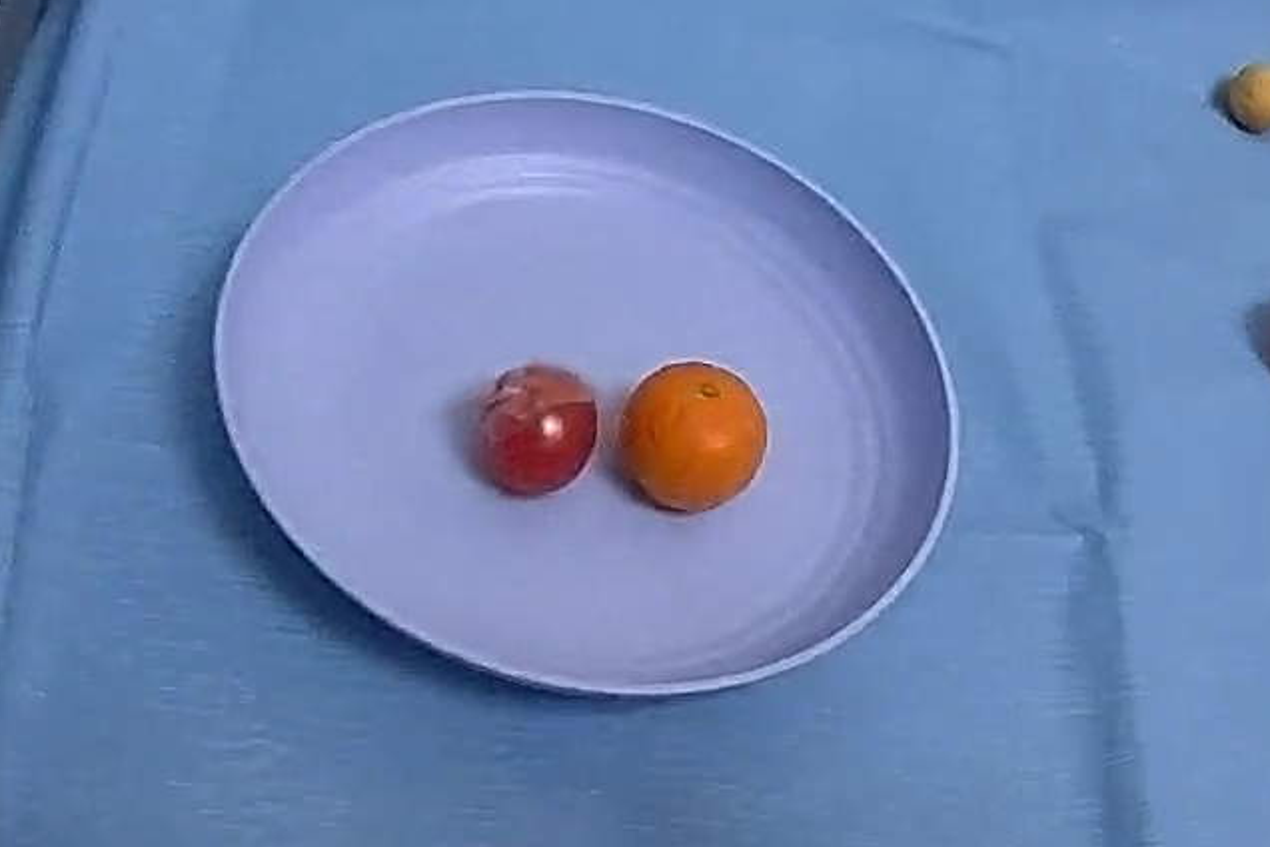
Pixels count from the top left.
For the sentence 'the red fruit @ (536,428) is ___ than the lilac plate @ (468,238)', which word would give a wrong statement, bigger or smaller?
Bigger.

Someone sees this photo reflected in a mirror. Which half, right or left, should they look at to find the part of the blue cloth @ (1223,752)?
Left.

